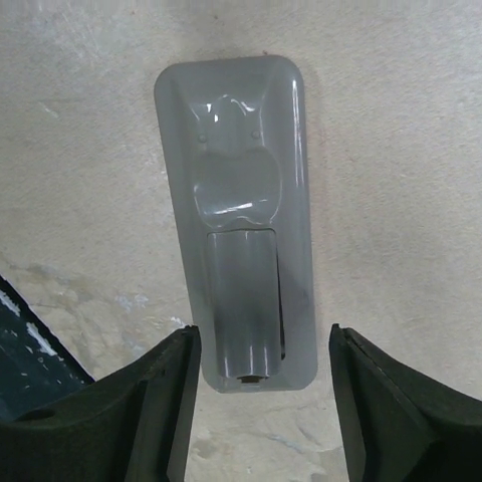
Q: Figure out the distance from the fingertips to the remote control at (244, 201). (Unit: cm) Leave out the unit.
A: 4.2
